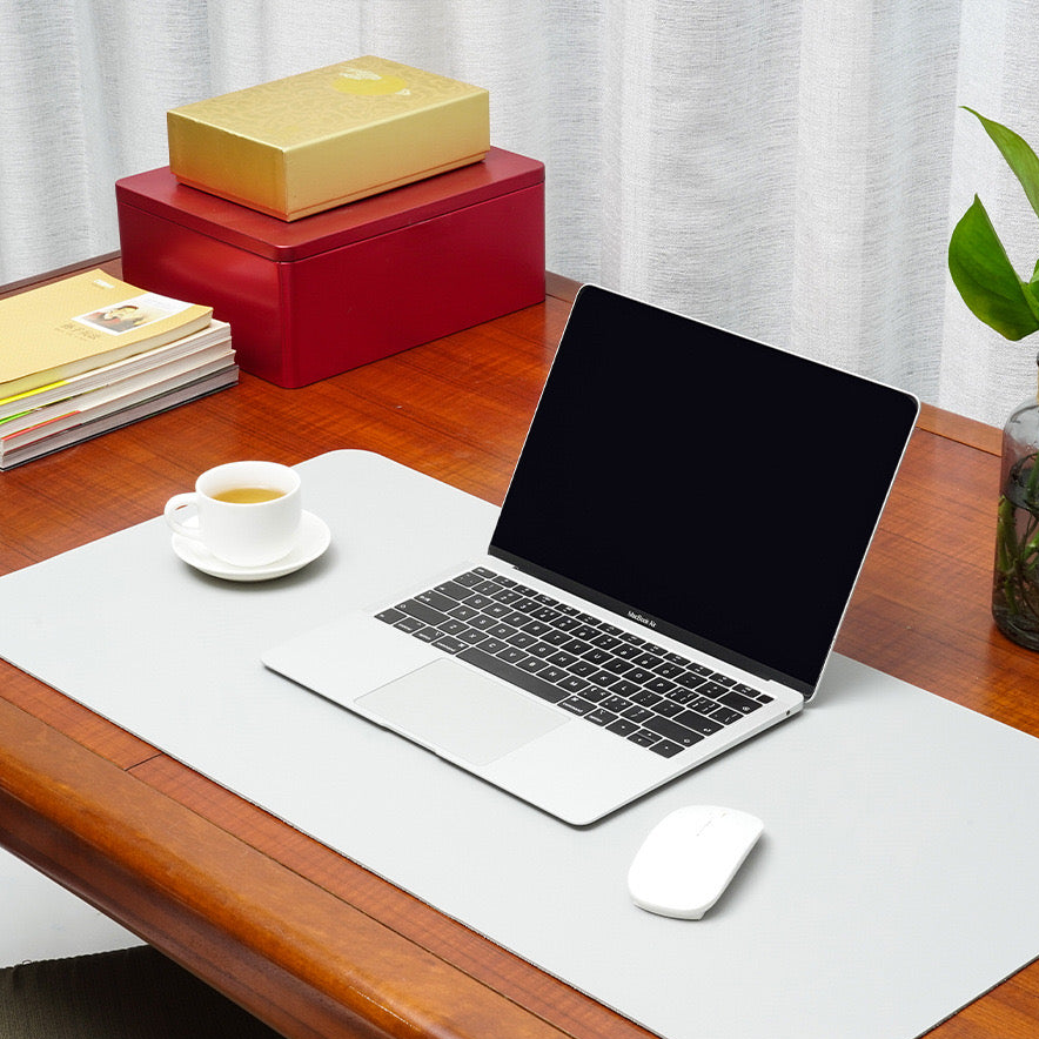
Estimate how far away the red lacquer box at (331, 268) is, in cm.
310.5
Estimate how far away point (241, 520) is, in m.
2.711
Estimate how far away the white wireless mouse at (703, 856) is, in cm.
236.1
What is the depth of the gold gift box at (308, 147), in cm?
312.2
